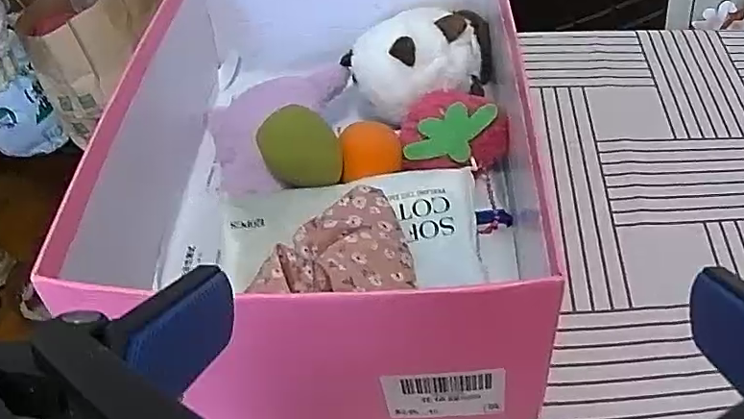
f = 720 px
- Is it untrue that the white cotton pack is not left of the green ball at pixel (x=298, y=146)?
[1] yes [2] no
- 2
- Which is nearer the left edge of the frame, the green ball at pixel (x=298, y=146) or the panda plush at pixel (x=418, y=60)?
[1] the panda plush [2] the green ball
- 2
